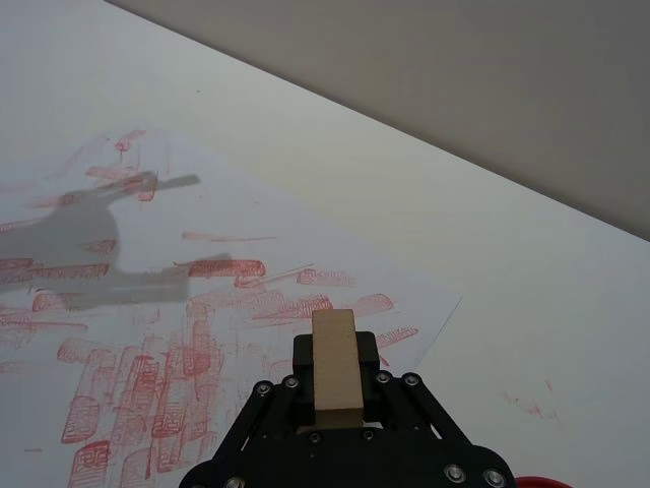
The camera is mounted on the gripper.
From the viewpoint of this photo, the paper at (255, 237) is 25.2 centimetres away.
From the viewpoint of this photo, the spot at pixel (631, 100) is 25.6 centimetres away.
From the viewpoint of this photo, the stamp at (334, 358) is 15.3 centimetres away.
